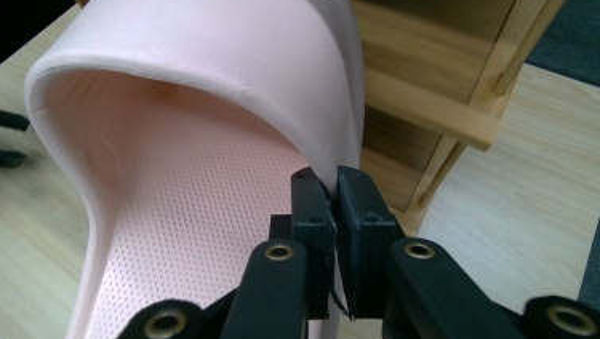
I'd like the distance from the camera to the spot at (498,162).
15.7 in

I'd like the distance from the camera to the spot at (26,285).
14.6 in

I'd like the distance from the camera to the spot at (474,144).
7.9 in

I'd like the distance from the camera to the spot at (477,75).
8.7 in

